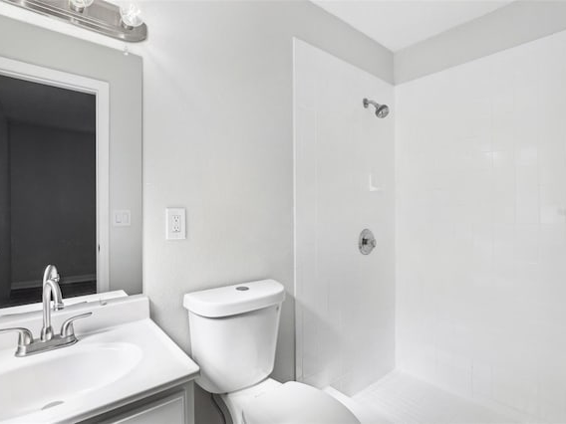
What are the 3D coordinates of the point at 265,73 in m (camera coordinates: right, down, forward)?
(-0.08, -0.65, 1.55)

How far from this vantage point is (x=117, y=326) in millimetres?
1103

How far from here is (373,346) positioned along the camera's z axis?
2.09 meters

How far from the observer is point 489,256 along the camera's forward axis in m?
1.88

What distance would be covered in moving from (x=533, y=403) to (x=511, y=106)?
1.55 meters

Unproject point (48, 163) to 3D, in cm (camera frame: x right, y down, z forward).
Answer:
(-73, -15, 101)

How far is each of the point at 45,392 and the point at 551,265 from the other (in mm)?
2128

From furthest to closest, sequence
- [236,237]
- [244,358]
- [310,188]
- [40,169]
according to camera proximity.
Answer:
[310,188]
[236,237]
[244,358]
[40,169]

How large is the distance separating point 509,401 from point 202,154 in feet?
6.66

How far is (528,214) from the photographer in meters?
1.73

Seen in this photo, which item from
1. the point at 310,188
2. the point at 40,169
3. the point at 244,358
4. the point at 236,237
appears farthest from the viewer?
the point at 310,188

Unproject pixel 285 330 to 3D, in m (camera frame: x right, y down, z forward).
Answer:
(0.01, 0.58, 1.61)

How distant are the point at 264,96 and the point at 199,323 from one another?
1.03 metres

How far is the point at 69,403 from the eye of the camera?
0.68 meters

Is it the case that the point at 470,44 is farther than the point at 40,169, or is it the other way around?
the point at 470,44

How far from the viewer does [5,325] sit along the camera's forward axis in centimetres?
93

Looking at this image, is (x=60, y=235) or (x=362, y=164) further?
(x=362, y=164)

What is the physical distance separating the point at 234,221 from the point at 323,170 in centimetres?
61

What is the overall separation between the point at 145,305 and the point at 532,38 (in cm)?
220

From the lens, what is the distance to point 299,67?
1683 millimetres

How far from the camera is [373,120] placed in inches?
82.7

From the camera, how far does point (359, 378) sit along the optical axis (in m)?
2.00

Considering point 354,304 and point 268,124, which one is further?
point 354,304
